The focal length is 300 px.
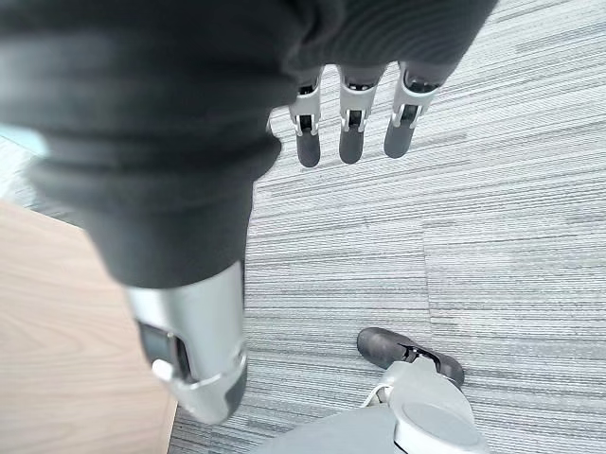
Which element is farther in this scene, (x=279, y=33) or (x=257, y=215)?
(x=257, y=215)

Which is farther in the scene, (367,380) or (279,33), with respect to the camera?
(367,380)

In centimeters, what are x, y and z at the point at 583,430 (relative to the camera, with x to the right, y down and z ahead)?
(42.4, 27.3, 41.8)

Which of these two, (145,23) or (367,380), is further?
(367,380)

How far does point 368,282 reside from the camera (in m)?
0.609

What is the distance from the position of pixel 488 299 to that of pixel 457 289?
1.83 inches

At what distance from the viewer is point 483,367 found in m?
0.491

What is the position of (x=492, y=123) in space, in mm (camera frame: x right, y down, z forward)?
(395, -229, 580)

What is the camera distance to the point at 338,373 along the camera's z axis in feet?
1.940

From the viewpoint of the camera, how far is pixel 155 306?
6.5 centimetres

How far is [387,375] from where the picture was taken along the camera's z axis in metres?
0.326

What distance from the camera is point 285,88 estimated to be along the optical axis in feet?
0.190

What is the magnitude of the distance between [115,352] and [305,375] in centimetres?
38.5

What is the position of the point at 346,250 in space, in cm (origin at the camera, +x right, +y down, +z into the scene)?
(12.5, 1.9, 65.0)

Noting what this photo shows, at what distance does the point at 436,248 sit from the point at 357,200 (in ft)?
0.634

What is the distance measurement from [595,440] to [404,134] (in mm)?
562

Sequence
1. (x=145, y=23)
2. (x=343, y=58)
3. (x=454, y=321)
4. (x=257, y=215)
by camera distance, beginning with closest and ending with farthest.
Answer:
(x=145, y=23) < (x=343, y=58) < (x=454, y=321) < (x=257, y=215)

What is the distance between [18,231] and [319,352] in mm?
577

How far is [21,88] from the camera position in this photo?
0.142ft

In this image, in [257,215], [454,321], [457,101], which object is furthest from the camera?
[257,215]

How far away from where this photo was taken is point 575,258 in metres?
0.472

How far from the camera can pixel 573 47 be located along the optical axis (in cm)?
54.8

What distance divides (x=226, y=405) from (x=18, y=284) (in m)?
0.570
